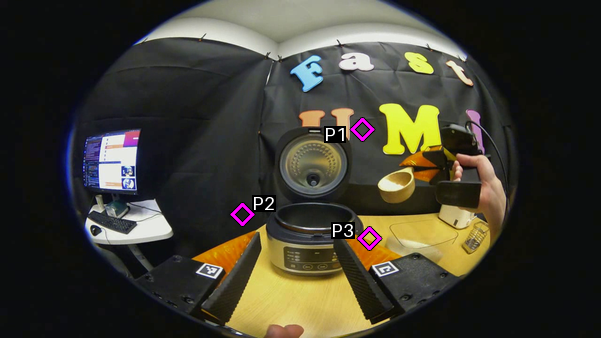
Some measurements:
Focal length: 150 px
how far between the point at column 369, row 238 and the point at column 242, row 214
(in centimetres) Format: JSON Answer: {"result_cm": 73.5}
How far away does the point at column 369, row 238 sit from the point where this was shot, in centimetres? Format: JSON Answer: {"result_cm": 44.3}
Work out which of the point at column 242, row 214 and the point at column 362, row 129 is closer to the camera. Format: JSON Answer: {"result": "point at column 362, row 129"}
